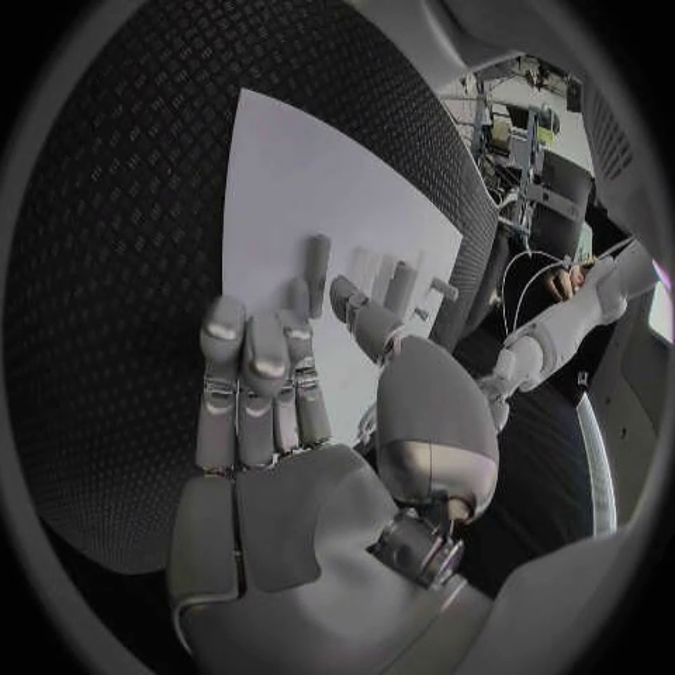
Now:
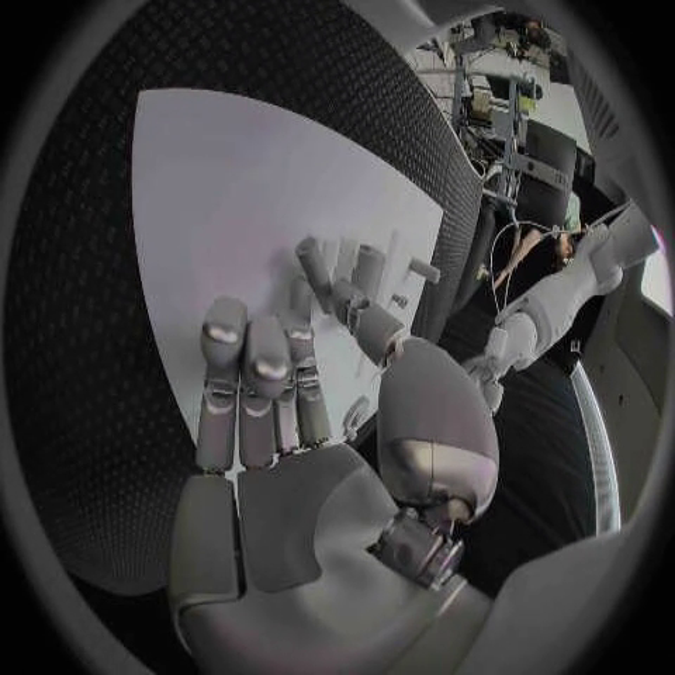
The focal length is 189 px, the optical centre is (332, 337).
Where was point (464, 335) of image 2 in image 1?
[474, 359]
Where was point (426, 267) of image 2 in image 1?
[446, 286]
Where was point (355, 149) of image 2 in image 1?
[395, 177]
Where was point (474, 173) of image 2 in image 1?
[490, 200]
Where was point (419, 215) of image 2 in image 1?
[439, 237]
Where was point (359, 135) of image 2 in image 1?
[399, 165]
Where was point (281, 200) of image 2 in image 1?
[338, 212]
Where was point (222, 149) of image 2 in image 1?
[298, 160]
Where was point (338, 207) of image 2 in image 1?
[379, 224]
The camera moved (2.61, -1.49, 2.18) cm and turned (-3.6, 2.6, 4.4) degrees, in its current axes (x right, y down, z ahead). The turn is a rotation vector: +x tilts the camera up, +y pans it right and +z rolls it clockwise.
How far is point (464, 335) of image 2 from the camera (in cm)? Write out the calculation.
In image 1: (474, 359)
Lens distortion: too large to triangulate
Estimated depth: about 174.3 cm
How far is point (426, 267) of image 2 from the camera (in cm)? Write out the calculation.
In image 1: (446, 286)
Lens distortion: too large to triangulate
Estimated depth: about 23.4 cm
